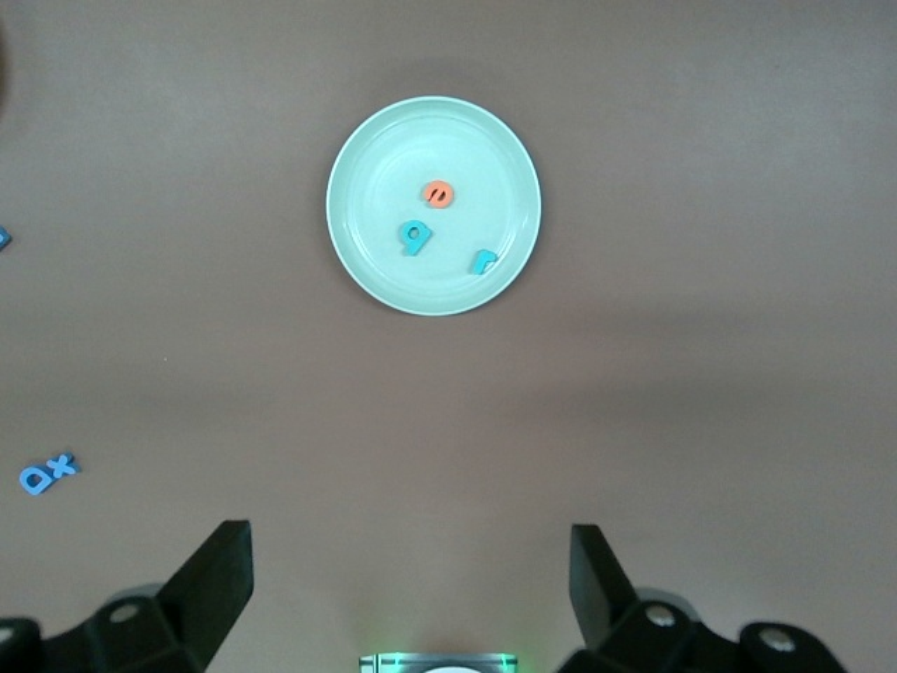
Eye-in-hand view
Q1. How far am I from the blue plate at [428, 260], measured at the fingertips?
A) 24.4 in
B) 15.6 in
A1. B) 15.6 in

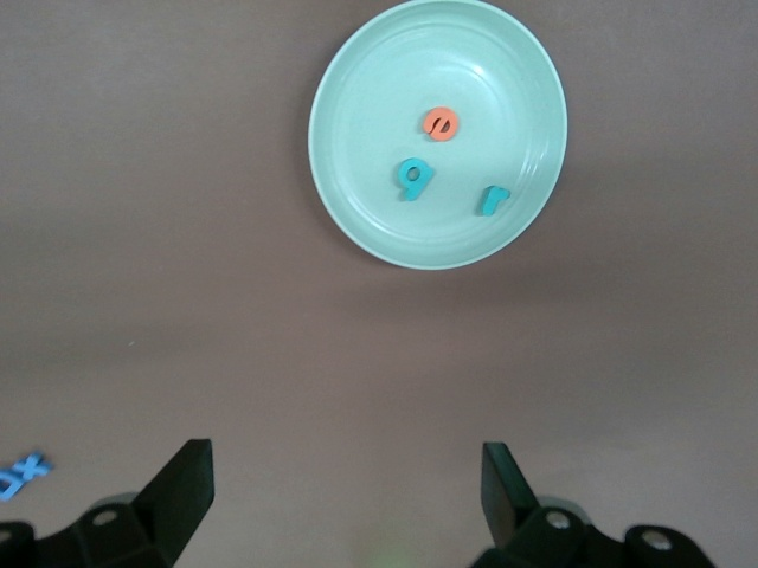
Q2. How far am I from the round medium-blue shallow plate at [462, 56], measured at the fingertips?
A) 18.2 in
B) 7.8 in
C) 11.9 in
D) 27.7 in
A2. C) 11.9 in

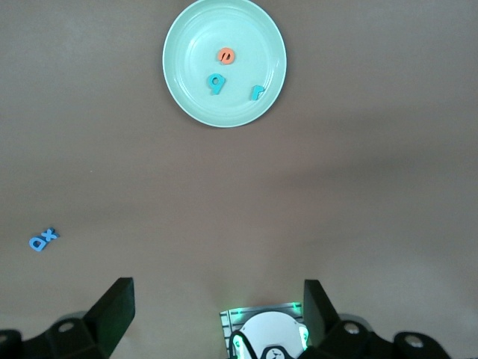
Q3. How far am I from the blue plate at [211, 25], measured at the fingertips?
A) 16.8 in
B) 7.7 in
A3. A) 16.8 in

